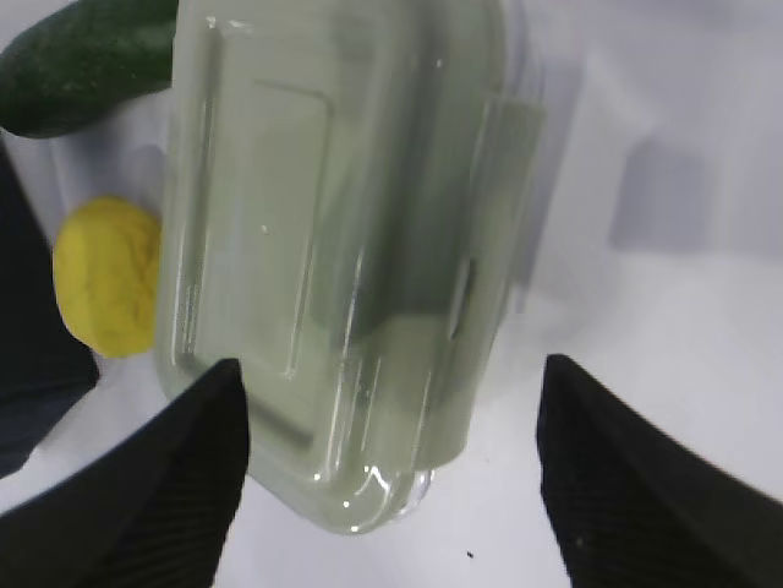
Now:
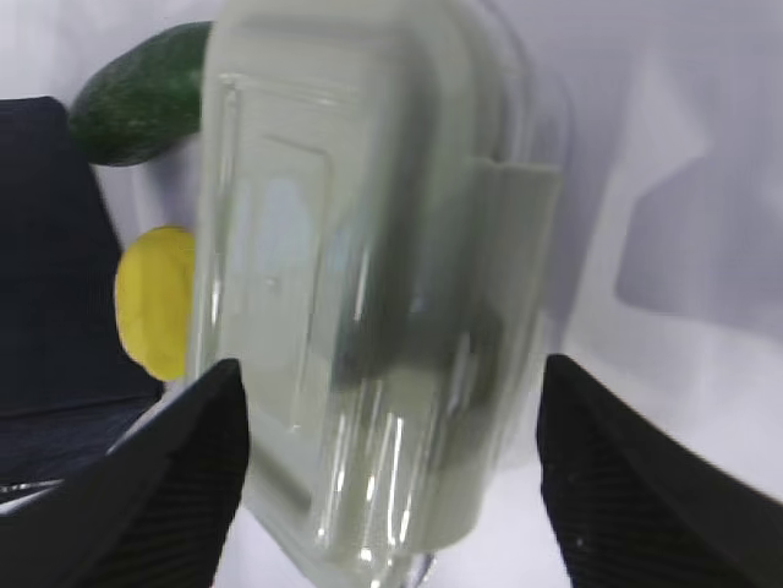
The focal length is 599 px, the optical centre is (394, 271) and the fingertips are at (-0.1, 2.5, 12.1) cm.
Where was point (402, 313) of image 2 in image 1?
[405, 261]
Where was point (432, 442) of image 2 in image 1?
[431, 384]
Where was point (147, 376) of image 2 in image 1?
[90, 356]
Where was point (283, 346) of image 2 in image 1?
[279, 295]
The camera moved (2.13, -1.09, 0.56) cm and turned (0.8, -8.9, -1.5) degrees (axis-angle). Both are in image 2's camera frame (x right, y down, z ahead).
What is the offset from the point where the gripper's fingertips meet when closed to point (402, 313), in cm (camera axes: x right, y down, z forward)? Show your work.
Match in image 1: (405, 261)
Lens distortion: small
Corrected for the turn = (405, 261) rotated by (-0.8, 8.9, 1.5) degrees = (499, 271)
Disparity in x = 499 - 402 = 97 px
Pixels from centre = 499 - 394 = 105 px
Depth = (focal length * move right - pixels from centre * move ahead) / disparity = (599 * 2.13 - 105 * 0.56) / 97 = (1275.87 - 58.8) / 97 = 1217.07 / 97 = 12.5 cm
Right of the camera = (x - centre x) * depth / focal length = (402 - 394) * 12.5 / 599 = 0.2 cm
Down from the camera = (y - centre y) * depth / focal length = (313 - 271) * 12.5 / 599 = 0.9 cm
From the fingertips = (right, down, depth) - fingertips = (0.2, 0.9, 12.5) - (-0.1, 2.5, 12.1) = (0.3, -1.6, 0.4) cm
Between the fingers? maybe
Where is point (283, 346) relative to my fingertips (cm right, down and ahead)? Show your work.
Match in image 1: (279, 295)
Lens distortion: small
Corrected for the turn = (279, 295) rotated by (-0.8, 8.9, 1.5) degrees = (373, 301)
Disparity in x = 373 - 283 = 90 px
Pixels from centre = 373 - 394 = -21 px
Depth = (focal length * move right - pixels from centre * move ahead) / disparity = (599 * 2.13 - (-21) * 0.56) / 90 = (1275.87 - (-11.76)) / 90 = 1287.63 / 90 = 14.3 cm
Right of the camera = (x - centre x) * depth / focal length = (283 - 394) * 14.3 / 599 = -2.6 cm
Down from the camera = (y - centre y) * depth / focal length = (346 - 271) * 14.3 / 599 = 1.8 cm
From the fingertips = (right, down, depth) - fingertips = (-2.6, 1.8, 14.3) - (-0.1, 2.5, 12.1) = (-2.5, -0.7, 2.2) cm
Between the fingers? no
